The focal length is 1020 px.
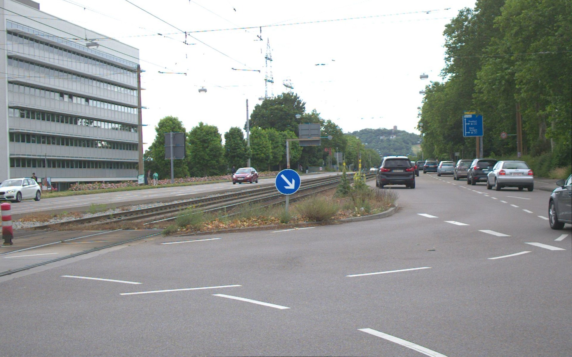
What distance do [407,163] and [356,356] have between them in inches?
1648

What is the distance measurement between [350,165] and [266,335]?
3307cm

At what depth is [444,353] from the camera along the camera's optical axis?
8.01m

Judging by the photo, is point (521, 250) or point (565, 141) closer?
point (521, 250)

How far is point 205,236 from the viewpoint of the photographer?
20.5m

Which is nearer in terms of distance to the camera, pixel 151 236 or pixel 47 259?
pixel 47 259

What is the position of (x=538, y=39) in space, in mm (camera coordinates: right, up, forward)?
(15066, 7993, 60445)

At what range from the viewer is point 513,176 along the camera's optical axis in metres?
46.0

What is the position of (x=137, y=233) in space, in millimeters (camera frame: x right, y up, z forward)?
(-3139, -1252, 21883)

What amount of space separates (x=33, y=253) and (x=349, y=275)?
6699mm

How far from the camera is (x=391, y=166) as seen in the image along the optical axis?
49598 millimetres

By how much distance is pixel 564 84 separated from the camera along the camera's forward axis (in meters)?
58.4

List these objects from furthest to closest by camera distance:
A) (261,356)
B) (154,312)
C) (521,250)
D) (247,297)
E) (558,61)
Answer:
1. (558,61)
2. (521,250)
3. (247,297)
4. (154,312)
5. (261,356)

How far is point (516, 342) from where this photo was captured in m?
8.48

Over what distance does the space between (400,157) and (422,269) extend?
36.0 metres

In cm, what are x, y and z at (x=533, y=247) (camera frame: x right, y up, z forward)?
(419, -121, 1714)

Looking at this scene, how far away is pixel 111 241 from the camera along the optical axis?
19926 mm

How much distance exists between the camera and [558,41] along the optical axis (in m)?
58.7

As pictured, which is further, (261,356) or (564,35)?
(564,35)

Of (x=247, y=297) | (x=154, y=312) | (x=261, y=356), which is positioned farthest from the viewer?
(x=247, y=297)

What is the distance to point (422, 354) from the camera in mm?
7904

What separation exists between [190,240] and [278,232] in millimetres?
2185

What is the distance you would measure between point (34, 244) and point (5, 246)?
67 centimetres
